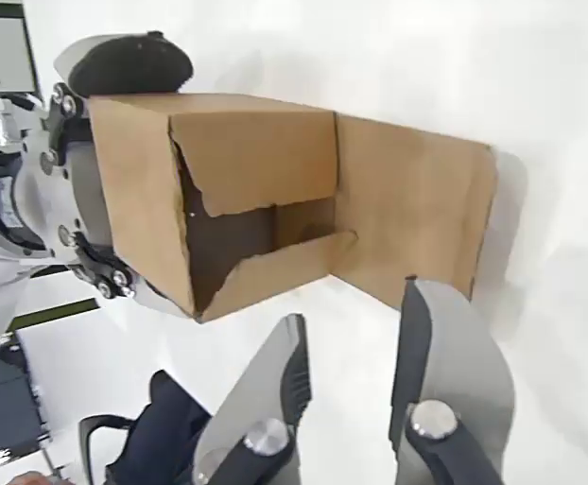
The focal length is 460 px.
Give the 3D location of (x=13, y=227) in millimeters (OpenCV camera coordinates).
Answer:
(-167, -7, 292)

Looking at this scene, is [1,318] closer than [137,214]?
No

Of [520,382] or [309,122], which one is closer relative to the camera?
[520,382]

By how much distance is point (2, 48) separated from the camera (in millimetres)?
1424

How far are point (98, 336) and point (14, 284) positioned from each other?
120.50 inches

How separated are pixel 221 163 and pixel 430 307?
0.111 meters

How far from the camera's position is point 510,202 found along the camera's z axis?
0.151 meters

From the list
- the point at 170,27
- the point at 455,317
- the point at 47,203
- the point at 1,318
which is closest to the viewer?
the point at 455,317

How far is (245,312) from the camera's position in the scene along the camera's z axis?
0.337 metres

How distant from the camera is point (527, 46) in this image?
13.8 centimetres

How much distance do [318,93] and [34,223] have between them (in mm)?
175

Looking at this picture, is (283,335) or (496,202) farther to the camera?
(496,202)

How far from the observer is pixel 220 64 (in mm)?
284

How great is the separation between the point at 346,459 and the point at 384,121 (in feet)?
0.680

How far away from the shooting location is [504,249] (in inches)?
6.13

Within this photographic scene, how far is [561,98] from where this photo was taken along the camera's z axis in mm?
131

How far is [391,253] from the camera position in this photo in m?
0.199

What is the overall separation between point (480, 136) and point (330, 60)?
0.084 meters

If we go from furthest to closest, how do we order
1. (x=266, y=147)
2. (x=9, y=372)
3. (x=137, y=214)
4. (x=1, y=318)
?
(x=9, y=372)
(x=1, y=318)
(x=137, y=214)
(x=266, y=147)

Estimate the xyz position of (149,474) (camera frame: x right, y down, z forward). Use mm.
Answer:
(-264, 410, 778)

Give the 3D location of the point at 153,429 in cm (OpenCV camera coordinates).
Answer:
(-25.0, 32.4, 77.3)

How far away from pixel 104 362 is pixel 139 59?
10.896 ft

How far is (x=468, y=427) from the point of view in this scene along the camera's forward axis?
3.09 inches
